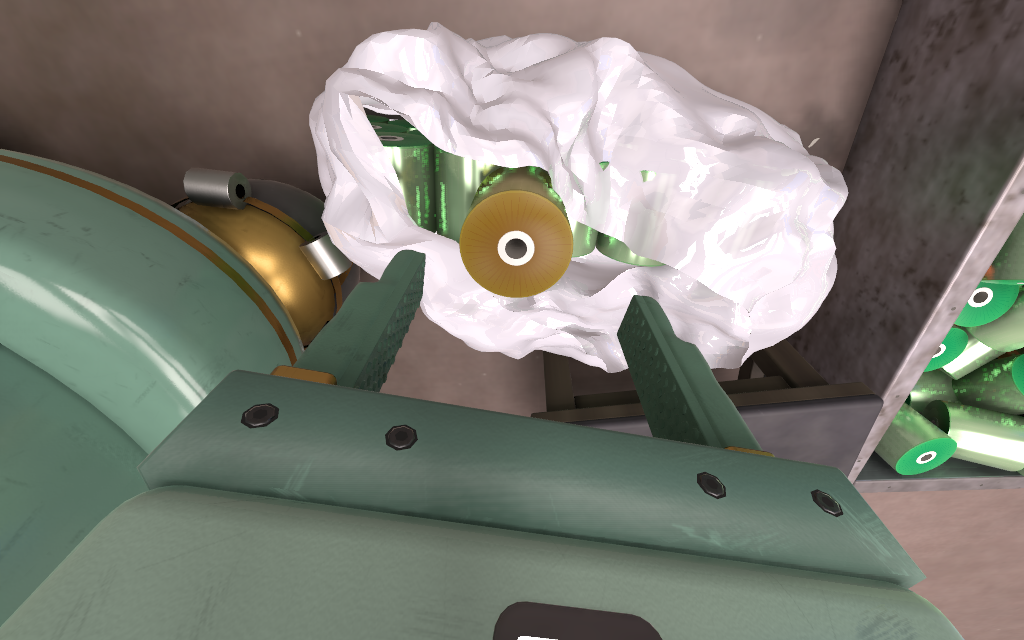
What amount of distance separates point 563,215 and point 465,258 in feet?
0.183

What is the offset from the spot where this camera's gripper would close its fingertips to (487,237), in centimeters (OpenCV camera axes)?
(-1.8, -3.3, 4.5)

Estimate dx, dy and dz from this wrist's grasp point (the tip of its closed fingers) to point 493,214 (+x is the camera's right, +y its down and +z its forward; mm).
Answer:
(-15, -43, 39)

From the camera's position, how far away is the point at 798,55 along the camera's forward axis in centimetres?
33.5

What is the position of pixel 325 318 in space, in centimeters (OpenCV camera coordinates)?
(-17.1, -0.1, 35.1)

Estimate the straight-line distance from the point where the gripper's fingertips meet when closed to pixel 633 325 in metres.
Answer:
0.042

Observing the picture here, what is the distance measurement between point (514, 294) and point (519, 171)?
0.071 metres

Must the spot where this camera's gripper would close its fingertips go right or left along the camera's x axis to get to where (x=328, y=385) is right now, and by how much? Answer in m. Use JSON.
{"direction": "left", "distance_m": 0.037}

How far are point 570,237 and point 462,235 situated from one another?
55 millimetres

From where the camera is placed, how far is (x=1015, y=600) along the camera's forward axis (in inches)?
33.90

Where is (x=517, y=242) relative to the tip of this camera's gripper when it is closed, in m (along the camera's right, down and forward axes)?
(-0.003, -0.035, 0.071)

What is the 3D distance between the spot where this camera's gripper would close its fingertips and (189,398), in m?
0.215

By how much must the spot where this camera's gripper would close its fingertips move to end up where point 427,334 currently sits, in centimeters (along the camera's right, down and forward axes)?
(-11.8, 2.9, 35.7)

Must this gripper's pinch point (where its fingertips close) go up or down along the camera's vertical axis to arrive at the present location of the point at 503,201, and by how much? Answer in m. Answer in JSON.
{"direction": "up", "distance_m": 0.048}

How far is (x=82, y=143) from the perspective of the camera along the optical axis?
1.285 feet

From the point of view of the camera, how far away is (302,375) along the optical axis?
7.7 centimetres

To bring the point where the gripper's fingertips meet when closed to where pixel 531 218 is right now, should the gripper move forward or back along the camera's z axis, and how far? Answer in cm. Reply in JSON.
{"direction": "forward", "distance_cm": 3.9}

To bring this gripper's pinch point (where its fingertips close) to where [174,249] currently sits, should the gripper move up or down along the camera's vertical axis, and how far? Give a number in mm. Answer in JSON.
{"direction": "up", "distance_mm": 34}

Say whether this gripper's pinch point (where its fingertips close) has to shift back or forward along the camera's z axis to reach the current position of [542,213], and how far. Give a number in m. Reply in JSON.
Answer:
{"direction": "forward", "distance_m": 0.038}

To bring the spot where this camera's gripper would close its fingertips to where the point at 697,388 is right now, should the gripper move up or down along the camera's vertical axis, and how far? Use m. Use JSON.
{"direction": "down", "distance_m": 0.028}
